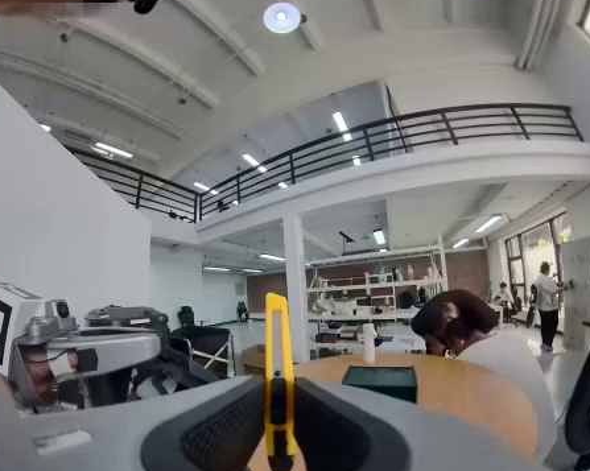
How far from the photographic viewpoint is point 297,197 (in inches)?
119.51

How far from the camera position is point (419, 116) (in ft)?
8.73

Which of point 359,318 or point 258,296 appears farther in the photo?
point 258,296

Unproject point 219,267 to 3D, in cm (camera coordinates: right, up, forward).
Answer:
(-245.5, -98.6, 617.4)

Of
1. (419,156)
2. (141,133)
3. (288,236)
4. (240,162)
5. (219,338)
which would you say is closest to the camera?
(219,338)

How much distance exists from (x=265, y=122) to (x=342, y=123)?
1.98 meters

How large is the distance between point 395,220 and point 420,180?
145.4 cm

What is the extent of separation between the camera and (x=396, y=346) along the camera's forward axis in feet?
7.13

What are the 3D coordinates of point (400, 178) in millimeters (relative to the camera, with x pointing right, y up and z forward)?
(1352, 763, 2465)

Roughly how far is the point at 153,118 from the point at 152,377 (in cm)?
586.0

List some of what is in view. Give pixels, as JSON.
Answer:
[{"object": "yellow utility knife", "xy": [276, 376]}]

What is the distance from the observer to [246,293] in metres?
6.93

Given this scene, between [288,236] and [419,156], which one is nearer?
[419,156]

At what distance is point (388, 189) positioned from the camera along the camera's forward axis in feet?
8.25

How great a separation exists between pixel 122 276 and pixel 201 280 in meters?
3.85

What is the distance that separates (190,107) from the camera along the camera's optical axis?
4407 mm

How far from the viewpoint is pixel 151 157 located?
5.19 meters

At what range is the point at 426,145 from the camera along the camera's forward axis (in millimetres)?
2691
